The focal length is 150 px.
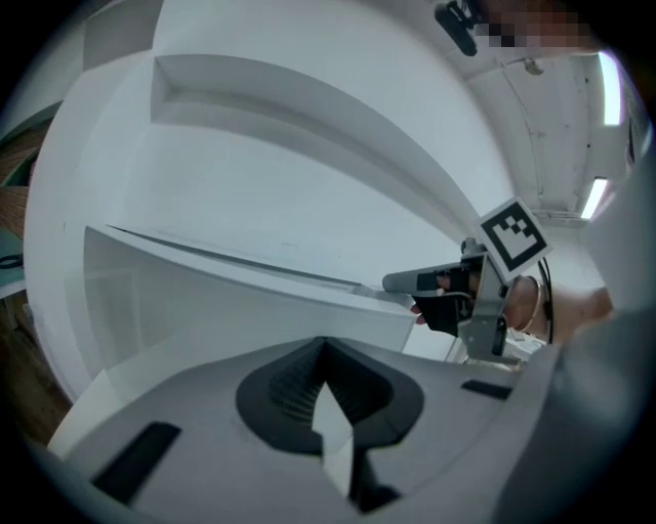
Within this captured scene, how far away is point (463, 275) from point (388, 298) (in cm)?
9.7

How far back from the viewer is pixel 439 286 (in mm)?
144

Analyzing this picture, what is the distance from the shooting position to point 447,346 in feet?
3.414

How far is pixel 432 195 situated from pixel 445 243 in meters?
0.316

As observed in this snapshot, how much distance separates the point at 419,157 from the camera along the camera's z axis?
0.463m

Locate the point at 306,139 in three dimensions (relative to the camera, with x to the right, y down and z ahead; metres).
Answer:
(-0.068, -0.403, 0.427)

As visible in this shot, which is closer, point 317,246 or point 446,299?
point 446,299

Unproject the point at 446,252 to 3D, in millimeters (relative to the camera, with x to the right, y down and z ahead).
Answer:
(743, -62, 831)

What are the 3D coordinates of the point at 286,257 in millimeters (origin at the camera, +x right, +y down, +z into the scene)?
(-125, -14, 458)

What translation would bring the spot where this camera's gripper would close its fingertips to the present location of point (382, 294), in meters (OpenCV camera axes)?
(0.066, -0.010, 0.088)

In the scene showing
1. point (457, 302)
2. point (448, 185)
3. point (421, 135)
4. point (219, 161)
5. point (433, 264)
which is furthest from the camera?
point (433, 264)

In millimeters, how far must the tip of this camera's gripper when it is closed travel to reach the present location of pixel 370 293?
101

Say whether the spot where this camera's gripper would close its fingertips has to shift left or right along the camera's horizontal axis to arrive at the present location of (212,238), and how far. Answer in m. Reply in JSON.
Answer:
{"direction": "left", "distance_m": 0.326}

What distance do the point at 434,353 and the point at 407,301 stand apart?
3.951ft

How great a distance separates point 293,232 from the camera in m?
0.458

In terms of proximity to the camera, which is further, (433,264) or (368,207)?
(433,264)

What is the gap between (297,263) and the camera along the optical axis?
47.4 cm

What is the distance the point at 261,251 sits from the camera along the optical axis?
427 mm

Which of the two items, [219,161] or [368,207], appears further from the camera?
[368,207]

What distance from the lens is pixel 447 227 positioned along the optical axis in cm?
80.4

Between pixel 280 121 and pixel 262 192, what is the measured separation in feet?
0.842

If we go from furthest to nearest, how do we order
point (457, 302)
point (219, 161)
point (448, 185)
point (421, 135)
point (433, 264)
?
point (433, 264) > point (448, 185) > point (421, 135) > point (219, 161) > point (457, 302)

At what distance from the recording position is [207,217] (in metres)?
0.354

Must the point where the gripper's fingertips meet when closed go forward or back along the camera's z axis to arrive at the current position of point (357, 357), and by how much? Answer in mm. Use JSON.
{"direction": "back", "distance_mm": 33}

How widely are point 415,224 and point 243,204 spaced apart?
0.719m

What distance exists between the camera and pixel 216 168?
0.342 m

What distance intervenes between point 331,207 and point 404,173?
1.345 feet
